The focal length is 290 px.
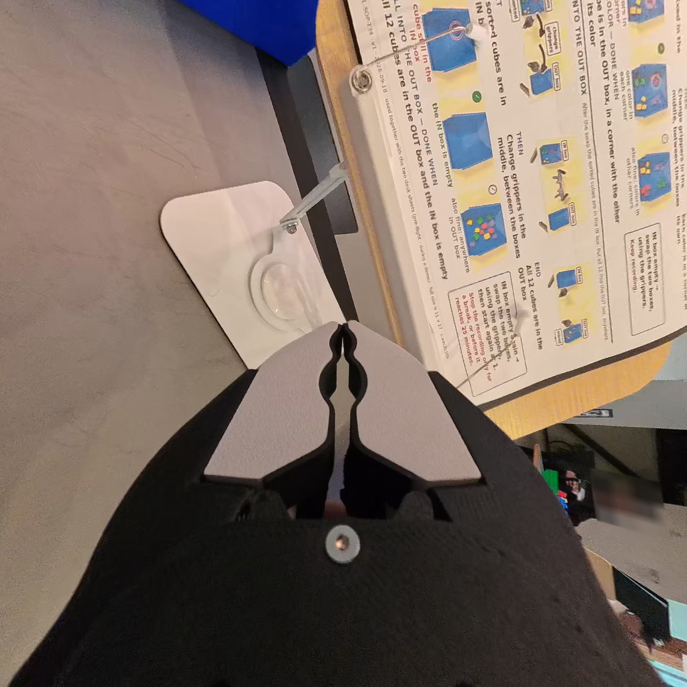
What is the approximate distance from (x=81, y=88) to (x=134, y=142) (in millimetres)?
38

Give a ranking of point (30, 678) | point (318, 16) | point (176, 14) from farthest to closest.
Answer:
1. point (176, 14)
2. point (318, 16)
3. point (30, 678)

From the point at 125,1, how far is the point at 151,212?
173 millimetres

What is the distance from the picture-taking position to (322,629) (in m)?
0.040

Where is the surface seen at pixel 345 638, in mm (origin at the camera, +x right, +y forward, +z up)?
(0, 40, -41)

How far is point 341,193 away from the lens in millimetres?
447

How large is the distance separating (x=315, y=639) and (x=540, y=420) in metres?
0.264

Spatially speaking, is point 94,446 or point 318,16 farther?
point 94,446

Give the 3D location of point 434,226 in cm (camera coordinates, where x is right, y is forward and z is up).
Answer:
(6.1, 19.3, 7.8)

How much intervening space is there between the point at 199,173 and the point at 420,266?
0.740ft

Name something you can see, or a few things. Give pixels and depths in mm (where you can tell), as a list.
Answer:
- white rounded plate (208,238): 263 mm
- clear lens (276,297)
- thin metal bracket (316,199): 269 mm
- printed sheet (483,186): 196 mm
- tilted wooden board (557,409): 242 mm
- grey matt table (92,186): 203 mm

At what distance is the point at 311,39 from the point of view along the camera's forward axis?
34.2 centimetres

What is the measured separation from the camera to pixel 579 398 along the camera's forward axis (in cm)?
24.3

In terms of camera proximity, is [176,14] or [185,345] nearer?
[185,345]

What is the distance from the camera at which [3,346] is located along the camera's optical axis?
0.536 ft

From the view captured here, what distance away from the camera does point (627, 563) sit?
187.34 inches

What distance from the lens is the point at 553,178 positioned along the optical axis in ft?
0.667

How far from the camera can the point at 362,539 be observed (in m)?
0.050
